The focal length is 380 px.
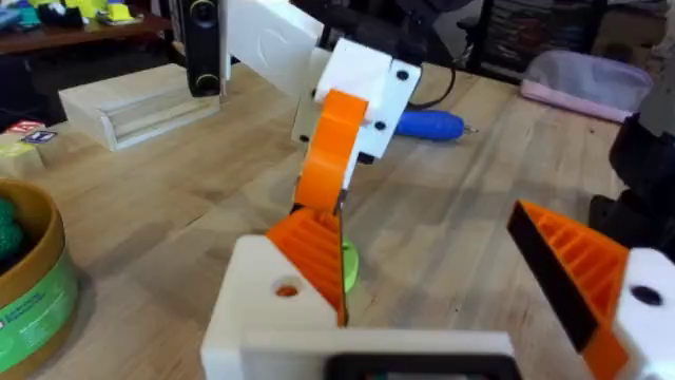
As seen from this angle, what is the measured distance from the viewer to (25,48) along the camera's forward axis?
1.177 meters

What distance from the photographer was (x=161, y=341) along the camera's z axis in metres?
0.312

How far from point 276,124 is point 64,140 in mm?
301

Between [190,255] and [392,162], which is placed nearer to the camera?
[190,255]

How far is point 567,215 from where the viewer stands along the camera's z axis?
49.4cm

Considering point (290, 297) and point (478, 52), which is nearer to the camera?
point (290, 297)

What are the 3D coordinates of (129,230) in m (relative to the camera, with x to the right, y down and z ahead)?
(-0.219, 0.039, 0.410)

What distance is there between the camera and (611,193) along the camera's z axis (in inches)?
21.47

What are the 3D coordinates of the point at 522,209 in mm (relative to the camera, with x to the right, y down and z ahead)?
(77, 6, 157)

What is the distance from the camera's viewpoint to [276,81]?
0.297 m

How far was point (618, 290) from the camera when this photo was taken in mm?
111

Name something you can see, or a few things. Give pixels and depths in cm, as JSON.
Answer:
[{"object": "white holder", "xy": [264, 306], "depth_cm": 10.2}, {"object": "bucket", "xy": [38, 301], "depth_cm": 25.9}, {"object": "blue screwdriver", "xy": [428, 125], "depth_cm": 60.3}, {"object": "wooden block", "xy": [138, 106], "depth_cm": 55.4}]

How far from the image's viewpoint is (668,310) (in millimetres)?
101

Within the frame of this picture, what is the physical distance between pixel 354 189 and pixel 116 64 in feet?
10.517

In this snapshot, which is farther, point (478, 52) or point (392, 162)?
point (478, 52)

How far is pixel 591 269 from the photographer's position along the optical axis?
0.126 metres

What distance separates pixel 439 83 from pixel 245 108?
0.436 meters

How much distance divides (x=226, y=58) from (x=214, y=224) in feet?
0.616
